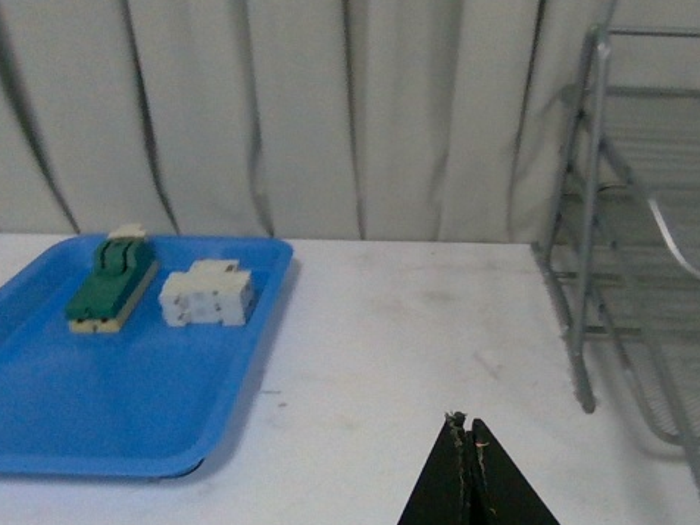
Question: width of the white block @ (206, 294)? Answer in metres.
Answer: ~0.083m

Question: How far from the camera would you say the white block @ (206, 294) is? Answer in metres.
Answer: ~0.540m

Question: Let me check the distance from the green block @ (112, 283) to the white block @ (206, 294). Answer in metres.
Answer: ~0.101m

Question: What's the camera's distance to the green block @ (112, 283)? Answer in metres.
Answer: ~0.561m

